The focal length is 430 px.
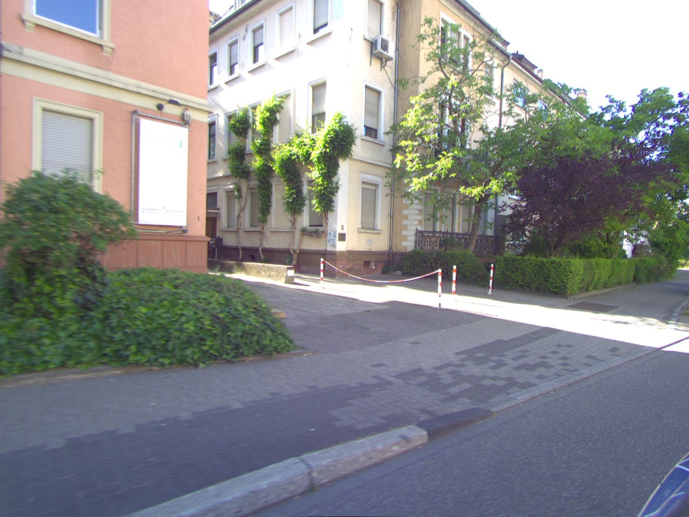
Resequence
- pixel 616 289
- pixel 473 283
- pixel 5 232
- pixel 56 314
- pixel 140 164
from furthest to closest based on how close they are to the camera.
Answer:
pixel 616 289 → pixel 473 283 → pixel 140 164 → pixel 56 314 → pixel 5 232

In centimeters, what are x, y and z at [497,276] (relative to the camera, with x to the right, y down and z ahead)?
(579, 67, 1620)

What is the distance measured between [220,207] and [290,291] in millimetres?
12146

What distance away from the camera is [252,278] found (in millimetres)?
15037

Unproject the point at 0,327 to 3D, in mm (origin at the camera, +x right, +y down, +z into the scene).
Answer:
(-3724, 719, 4651)

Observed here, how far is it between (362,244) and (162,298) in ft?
40.8

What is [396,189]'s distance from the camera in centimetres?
1513

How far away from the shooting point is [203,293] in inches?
223

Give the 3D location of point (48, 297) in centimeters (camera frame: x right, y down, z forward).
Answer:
(-346, 44, 502)

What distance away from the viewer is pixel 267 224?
1950 cm

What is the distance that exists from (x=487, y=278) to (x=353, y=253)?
5.13 metres

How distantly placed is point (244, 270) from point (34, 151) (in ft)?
26.0

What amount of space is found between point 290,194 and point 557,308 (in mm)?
10911

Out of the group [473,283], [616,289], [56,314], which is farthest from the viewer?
[616,289]

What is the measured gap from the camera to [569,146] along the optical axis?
44.7 feet

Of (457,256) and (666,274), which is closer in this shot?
(457,256)

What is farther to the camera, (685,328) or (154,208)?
(154,208)

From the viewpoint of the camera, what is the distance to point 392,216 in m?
18.5

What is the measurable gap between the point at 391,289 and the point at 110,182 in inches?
323

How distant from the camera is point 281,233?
18.8 m

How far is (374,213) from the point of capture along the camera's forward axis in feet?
59.2

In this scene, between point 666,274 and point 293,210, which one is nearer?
point 293,210

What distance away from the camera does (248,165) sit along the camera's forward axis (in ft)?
66.7
